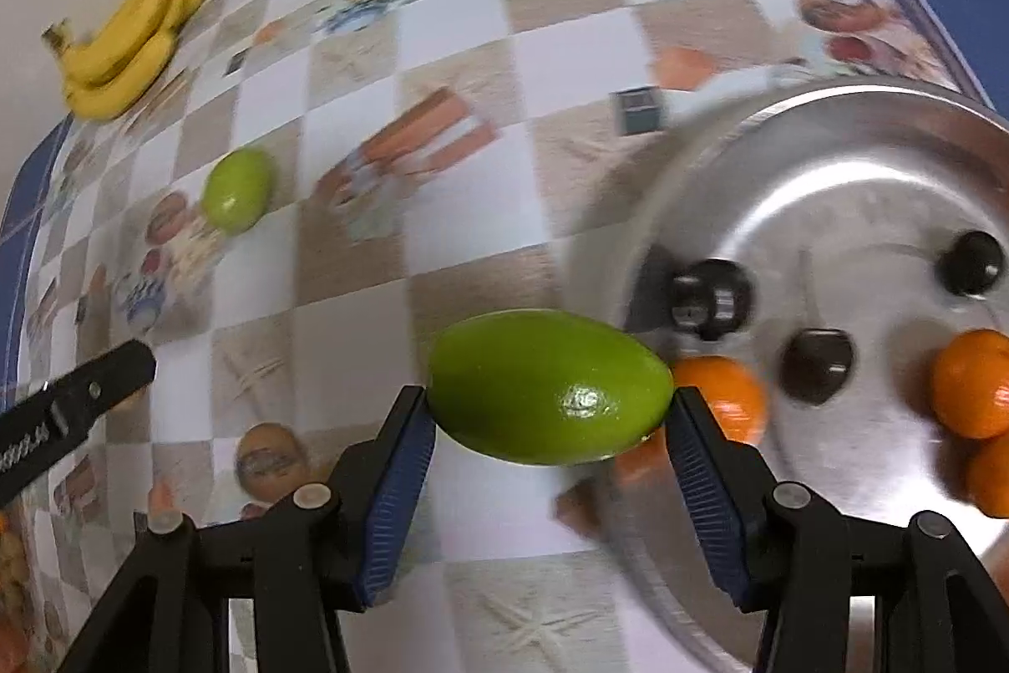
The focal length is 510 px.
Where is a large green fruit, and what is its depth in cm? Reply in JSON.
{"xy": [550, 388], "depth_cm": 10.2}
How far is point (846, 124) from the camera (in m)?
0.173
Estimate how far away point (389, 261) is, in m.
0.228
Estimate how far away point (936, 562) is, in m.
0.052
